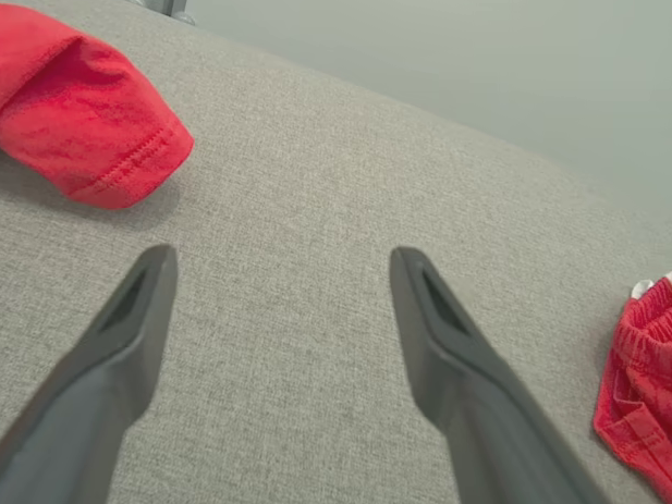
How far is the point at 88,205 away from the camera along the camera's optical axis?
223 millimetres

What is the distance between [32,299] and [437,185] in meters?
0.25

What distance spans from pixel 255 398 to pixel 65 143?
12.2 cm

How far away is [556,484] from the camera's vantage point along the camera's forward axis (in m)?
0.07

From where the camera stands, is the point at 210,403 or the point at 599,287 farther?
the point at 599,287

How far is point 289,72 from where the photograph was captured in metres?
0.41

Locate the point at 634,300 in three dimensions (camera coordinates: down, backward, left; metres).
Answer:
(0.027, -0.315, -0.163)

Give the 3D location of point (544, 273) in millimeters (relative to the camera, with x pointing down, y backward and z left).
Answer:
(12, -324, -118)

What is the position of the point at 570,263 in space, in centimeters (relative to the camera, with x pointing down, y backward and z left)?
(0.7, -34.4, -14.1)

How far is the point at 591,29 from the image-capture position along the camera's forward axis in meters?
0.68

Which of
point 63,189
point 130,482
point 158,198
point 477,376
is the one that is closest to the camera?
point 477,376

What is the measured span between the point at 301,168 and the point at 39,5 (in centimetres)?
22.2

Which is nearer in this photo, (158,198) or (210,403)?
(210,403)

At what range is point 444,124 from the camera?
45.8 centimetres

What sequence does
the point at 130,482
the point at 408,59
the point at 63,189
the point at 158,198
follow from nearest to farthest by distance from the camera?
the point at 130,482 < the point at 63,189 < the point at 158,198 < the point at 408,59

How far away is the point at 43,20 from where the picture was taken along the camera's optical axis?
0.19 metres

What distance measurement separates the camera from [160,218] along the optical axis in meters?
0.23

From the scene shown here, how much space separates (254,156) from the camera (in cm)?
29.4

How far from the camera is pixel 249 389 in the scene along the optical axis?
202 millimetres

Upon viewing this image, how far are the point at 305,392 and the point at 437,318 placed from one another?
0.439 ft

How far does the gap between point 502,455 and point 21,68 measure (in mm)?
197

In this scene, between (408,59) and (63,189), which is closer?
(63,189)

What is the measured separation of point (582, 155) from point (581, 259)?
1.649 feet
